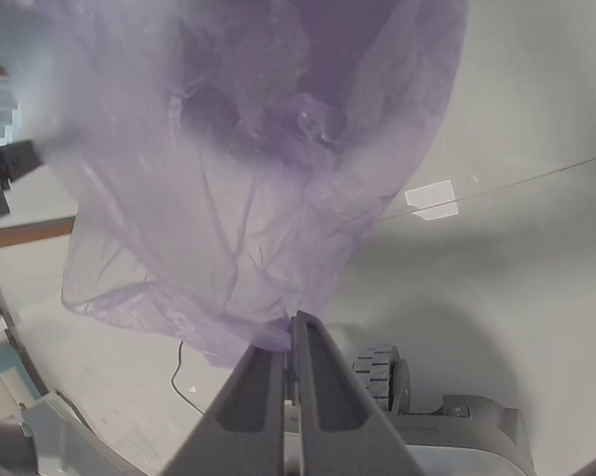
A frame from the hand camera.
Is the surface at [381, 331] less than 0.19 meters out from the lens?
No
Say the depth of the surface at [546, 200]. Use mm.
301 millimeters
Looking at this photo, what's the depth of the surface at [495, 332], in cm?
38.8 centimeters
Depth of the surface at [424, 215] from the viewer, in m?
0.374 meters
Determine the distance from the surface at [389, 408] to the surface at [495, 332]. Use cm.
20.4 centimeters
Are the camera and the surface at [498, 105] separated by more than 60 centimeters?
No
